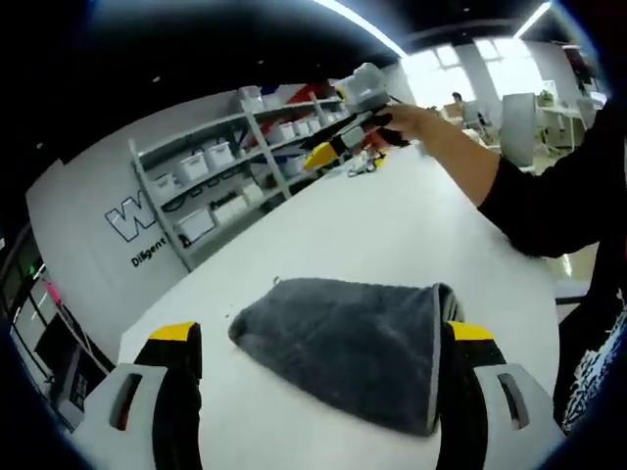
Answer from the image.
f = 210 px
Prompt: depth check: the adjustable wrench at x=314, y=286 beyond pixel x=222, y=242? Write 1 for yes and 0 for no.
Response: This image doesn't seem to have an adjustable wrench in it.

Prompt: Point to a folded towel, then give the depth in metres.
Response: x=348, y=348, 0.22 m

